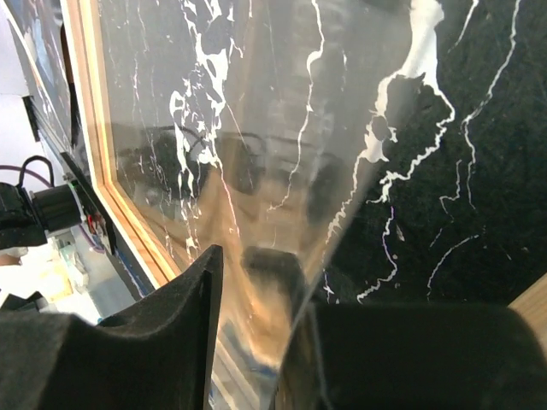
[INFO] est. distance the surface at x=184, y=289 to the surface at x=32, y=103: 75.1 centimetres
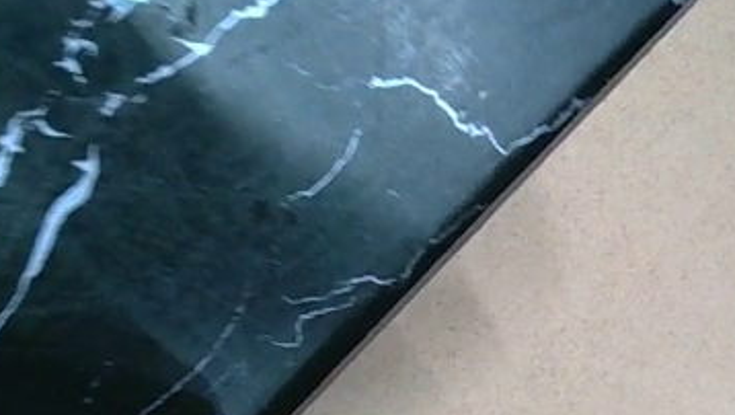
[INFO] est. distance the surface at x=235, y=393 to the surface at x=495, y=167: 6.0 centimetres
